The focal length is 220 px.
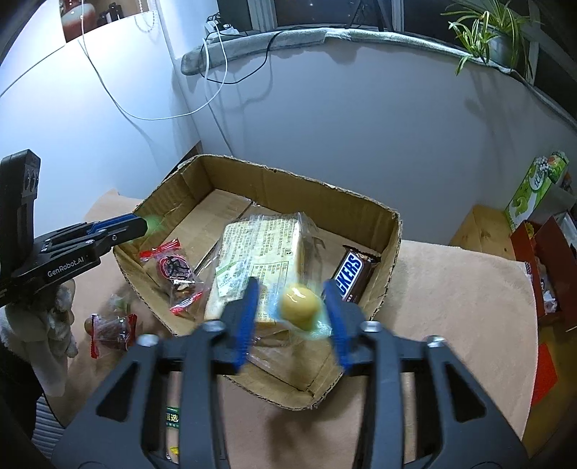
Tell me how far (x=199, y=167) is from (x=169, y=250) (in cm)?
12.3

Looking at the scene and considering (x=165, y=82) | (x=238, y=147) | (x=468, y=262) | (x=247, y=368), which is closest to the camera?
(x=247, y=368)

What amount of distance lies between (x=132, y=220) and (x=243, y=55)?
0.509 metres

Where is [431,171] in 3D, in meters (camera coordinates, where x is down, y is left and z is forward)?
(-0.162, -0.405, 0.527)

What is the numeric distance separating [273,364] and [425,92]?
22.91 inches

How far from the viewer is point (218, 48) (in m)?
0.422

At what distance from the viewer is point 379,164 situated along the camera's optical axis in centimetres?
57.8

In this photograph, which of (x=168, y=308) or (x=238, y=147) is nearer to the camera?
(x=168, y=308)

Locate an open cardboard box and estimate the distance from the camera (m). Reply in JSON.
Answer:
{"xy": [289, 180], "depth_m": 0.222}

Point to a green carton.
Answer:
(534, 188)

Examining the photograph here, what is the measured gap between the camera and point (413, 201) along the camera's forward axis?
0.629 meters

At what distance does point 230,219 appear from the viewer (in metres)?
0.267

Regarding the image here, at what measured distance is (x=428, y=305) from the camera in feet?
0.584

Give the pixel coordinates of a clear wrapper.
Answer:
(299, 307)

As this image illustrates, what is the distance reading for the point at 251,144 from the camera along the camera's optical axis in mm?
670

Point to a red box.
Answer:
[548,260]

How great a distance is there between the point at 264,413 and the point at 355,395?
78mm

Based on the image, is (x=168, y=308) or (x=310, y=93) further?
(x=310, y=93)

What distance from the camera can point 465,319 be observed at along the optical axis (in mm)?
158

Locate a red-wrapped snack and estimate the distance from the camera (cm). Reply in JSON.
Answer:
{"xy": [177, 274], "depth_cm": 19.1}

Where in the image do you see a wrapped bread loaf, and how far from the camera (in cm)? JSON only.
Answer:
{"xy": [260, 253], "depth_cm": 18.9}

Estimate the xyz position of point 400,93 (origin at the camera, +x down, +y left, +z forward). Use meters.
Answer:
(-0.316, -0.259, 0.404)

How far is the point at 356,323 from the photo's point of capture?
7.9 centimetres
